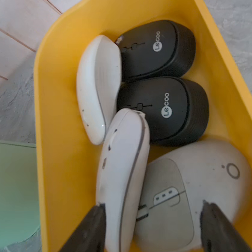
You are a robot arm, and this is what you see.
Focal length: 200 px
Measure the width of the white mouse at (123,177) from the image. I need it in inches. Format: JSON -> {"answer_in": 1.2}
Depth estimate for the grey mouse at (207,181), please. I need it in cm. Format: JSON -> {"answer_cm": 13.3}
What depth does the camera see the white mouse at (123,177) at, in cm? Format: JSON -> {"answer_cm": 12.6}
